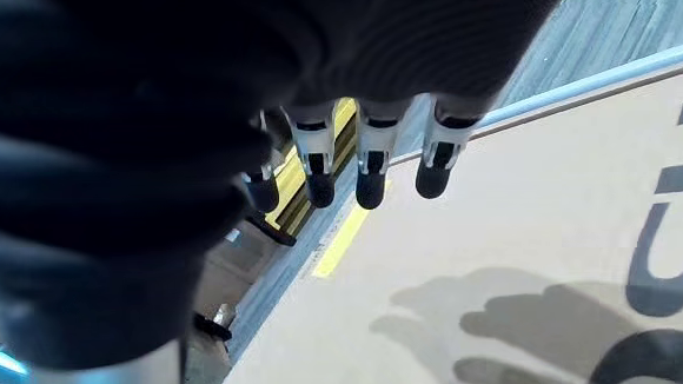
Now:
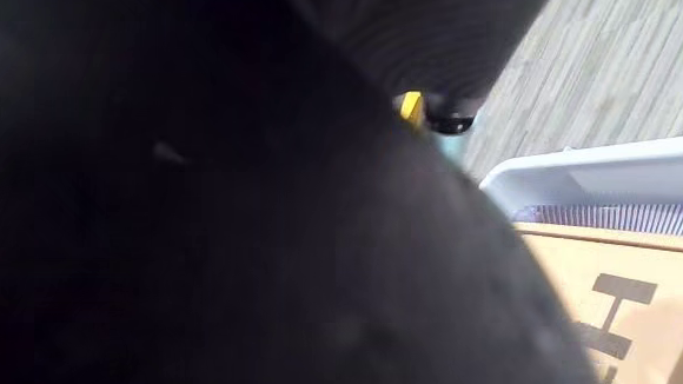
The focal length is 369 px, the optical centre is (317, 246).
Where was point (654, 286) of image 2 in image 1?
out of view
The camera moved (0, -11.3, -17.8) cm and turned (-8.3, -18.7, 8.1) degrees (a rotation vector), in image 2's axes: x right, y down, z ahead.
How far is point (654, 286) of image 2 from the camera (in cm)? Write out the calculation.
Same point in image 1: out of view, so can't triangulate
Depth ≈ 26.6 cm
